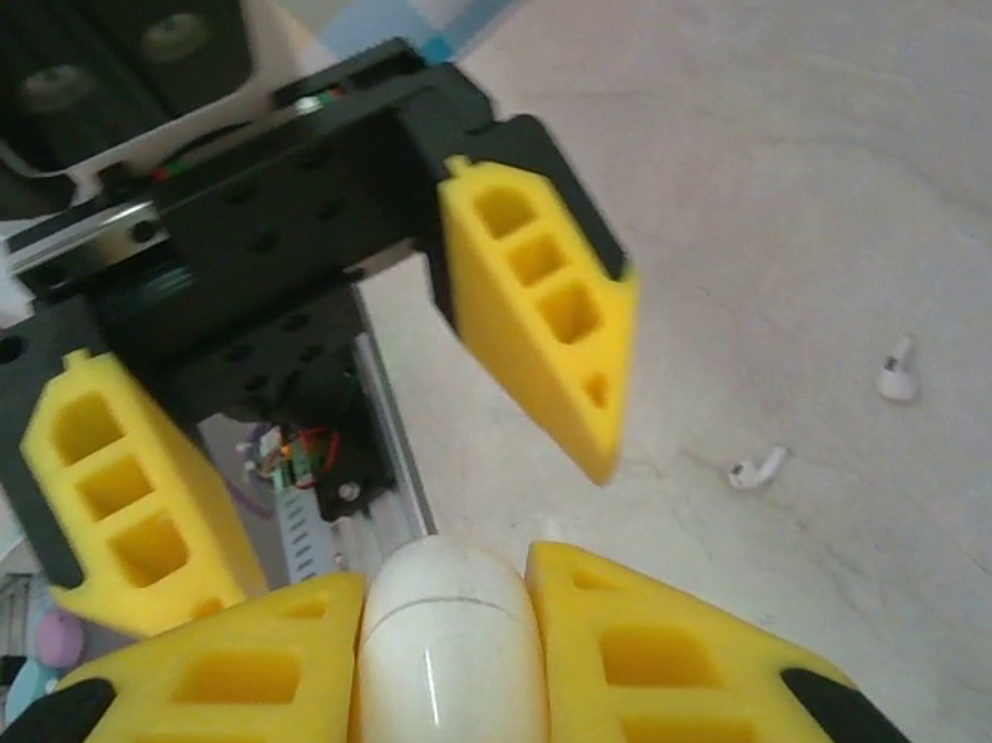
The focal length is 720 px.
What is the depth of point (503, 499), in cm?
45.9
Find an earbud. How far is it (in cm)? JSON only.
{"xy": [896, 384], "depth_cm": 34.0}
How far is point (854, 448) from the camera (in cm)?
34.9
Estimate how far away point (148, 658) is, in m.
0.066
